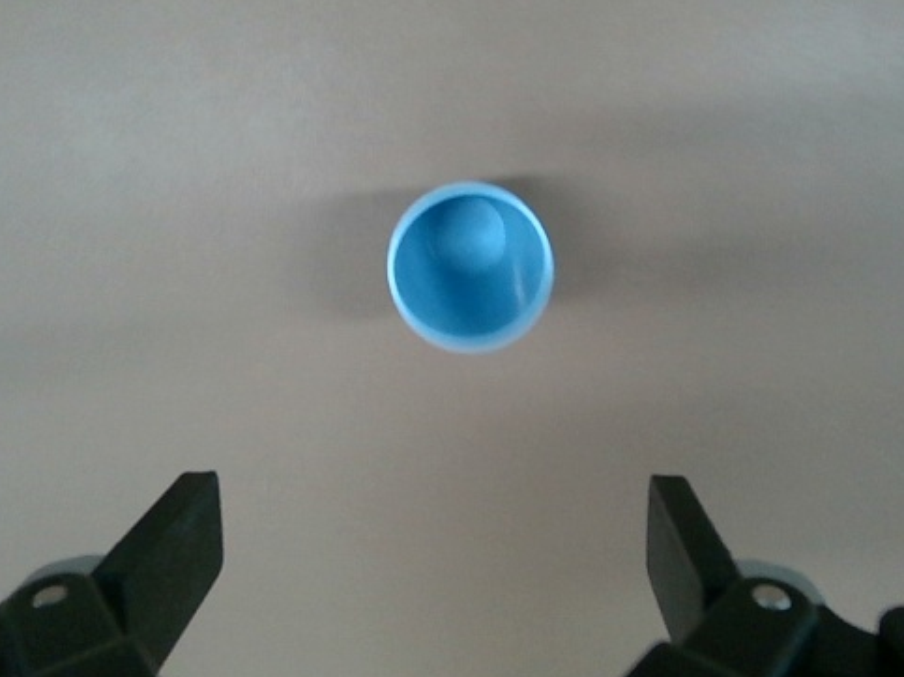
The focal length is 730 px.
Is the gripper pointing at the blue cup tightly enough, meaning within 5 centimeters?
Yep.

